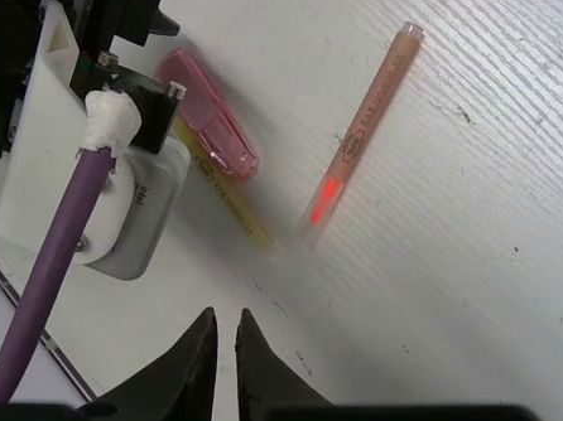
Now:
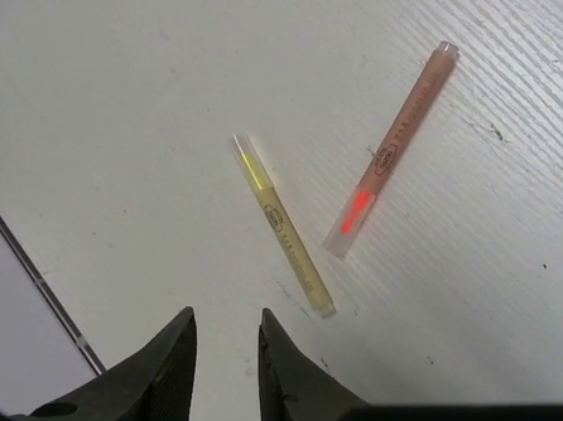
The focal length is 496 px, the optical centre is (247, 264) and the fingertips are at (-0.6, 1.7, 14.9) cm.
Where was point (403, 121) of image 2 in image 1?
[369, 106]
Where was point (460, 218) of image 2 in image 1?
[430, 204]
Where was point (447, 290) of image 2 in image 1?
[420, 277]
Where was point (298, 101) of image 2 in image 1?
[261, 88]
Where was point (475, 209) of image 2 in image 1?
[445, 194]
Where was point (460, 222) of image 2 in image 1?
[430, 207]
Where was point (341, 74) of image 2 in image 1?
[305, 59]
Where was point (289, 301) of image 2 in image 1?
[261, 295]
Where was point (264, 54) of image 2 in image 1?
[225, 40]
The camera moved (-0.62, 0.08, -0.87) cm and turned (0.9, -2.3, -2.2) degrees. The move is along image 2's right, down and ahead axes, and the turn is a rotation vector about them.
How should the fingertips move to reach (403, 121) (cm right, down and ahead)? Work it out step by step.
Match in image 1: (369, 106)
Lens distortion: small
Without the rotation = (369, 106) rotated by (-0.9, 2.3, 2.2) degrees = (396, 118)
Parallax in x = 396 − 403 = -7 px, too small to triangulate
Estimated depth ≈ 24.8 cm
Right of the camera = (x − centre x) × depth / focal length = (403 − 247) × 24.8 / 496 = 7.8 cm
Down from the camera = (y − centre y) × depth / focal length = (121 − 264) × 24.8 / 496 = -7.2 cm
From the fingertips = (right, down, depth) − fingertips = (7.8, -7.2, 24.8) − (-0.6, 1.7, 14.9) = (8.4, -8.9, 9.9) cm
Between the fingers? no
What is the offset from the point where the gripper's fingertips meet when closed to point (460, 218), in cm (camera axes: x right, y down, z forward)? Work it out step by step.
Match in image 1: (430, 204)
Lens distortion: small
Without the rotation = (430, 204) rotated by (-0.9, 2.3, 2.2) degrees = (455, 219)
Parallax in x = 455 − 460 = -5 px, too small to triangulate
Estimated depth ≈ 24.8 cm
Right of the camera = (x − centre x) × depth / focal length = (460 − 247) × 24.8 / 496 = 10.7 cm
Down from the camera = (y − centre y) × depth / focal length = (218 − 264) × 24.8 / 496 = -2.3 cm
From the fingertips = (right, down, depth) − fingertips = (10.7, -2.3, 24.8) − (-0.6, 1.7, 14.9) = (11.3, -4.0, 9.9) cm
Between the fingers? no
